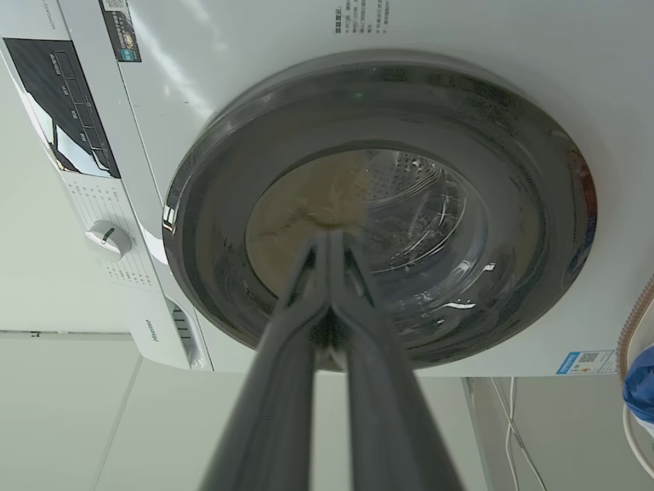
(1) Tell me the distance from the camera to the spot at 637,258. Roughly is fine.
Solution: 54 cm.
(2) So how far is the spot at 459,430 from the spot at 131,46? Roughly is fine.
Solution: 138 cm.
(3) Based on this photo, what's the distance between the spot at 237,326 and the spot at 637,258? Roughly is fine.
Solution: 53 cm.
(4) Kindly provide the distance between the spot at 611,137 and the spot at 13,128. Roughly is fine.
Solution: 127 cm.
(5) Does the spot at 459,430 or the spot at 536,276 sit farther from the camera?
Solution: The spot at 459,430.
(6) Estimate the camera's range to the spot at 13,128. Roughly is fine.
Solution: 104 cm.
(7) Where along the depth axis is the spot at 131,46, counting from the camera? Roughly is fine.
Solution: 37 cm.
